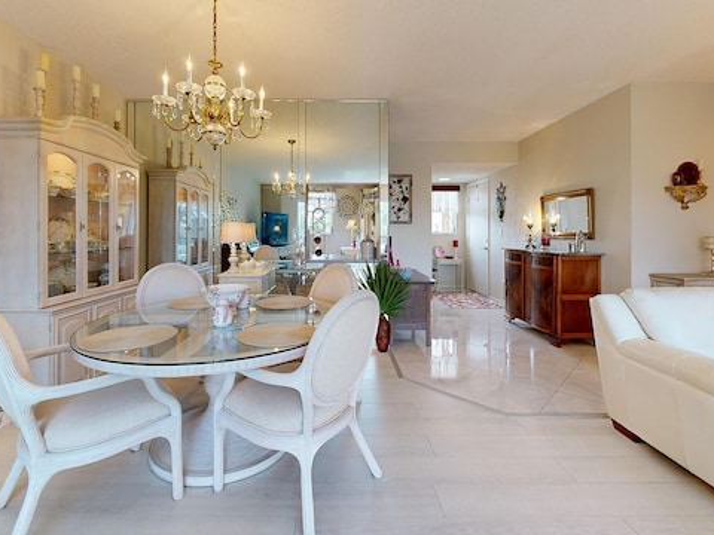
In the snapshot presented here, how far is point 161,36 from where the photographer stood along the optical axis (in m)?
2.66

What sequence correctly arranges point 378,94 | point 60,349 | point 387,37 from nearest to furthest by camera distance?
point 60,349, point 387,37, point 378,94

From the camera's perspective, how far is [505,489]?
5.74ft

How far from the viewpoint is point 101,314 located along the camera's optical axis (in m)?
2.84

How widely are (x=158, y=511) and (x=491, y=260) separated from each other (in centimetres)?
647

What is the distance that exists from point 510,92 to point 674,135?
4.97 ft

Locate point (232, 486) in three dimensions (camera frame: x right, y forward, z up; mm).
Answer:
(-552, 1718, -968)

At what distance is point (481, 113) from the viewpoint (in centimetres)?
462

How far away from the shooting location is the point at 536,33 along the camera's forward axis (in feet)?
9.11

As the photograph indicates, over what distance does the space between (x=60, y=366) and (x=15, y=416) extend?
4.48 ft

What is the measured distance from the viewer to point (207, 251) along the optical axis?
4201 millimetres

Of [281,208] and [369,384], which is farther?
[281,208]

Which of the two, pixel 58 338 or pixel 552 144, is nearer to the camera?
pixel 58 338

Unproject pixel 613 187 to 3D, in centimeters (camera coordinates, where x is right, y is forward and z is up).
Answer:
(252, 402, 79)

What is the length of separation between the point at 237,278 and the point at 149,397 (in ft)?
5.64

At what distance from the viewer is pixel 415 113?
4548 mm

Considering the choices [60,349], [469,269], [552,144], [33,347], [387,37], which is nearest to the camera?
[60,349]

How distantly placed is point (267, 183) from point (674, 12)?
347 cm

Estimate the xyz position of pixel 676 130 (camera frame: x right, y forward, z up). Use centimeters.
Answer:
(293, 379, 127)

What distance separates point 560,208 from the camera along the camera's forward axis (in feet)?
16.1

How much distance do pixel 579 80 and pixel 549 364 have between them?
257cm

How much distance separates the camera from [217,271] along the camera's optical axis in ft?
14.2

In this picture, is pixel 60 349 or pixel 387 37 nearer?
pixel 60 349
